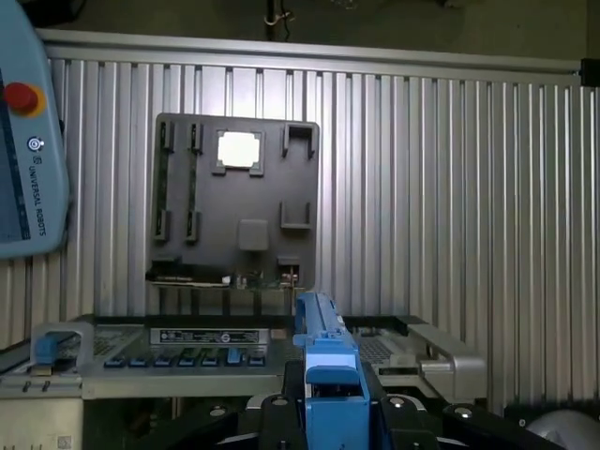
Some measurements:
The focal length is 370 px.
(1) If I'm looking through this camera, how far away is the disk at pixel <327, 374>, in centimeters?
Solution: approx. 10.8 cm
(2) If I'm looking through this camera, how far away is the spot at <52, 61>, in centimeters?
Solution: approx. 45.5 cm
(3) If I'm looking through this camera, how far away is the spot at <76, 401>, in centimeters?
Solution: approx. 29.3 cm
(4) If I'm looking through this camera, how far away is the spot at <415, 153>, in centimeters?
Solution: approx. 49.8 cm
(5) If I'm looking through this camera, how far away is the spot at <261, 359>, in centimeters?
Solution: approx. 33.9 cm
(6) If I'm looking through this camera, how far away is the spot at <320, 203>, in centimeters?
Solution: approx. 48.4 cm
